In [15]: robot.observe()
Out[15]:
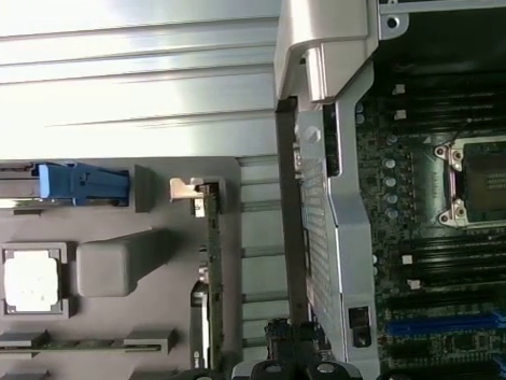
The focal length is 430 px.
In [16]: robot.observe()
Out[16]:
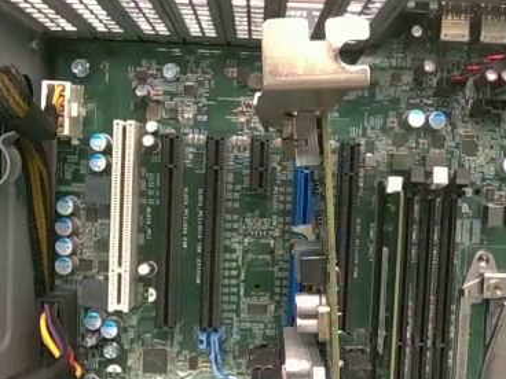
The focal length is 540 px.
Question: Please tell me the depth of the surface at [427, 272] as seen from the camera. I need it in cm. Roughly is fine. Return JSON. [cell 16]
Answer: {"answer_cm": 25}

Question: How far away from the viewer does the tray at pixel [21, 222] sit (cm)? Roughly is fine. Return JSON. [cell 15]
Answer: {"answer_cm": 37}

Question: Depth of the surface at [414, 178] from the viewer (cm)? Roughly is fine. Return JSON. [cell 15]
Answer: {"answer_cm": 35}

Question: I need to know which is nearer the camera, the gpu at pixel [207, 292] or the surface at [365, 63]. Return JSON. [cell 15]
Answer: {"answer": "surface at [365, 63]"}

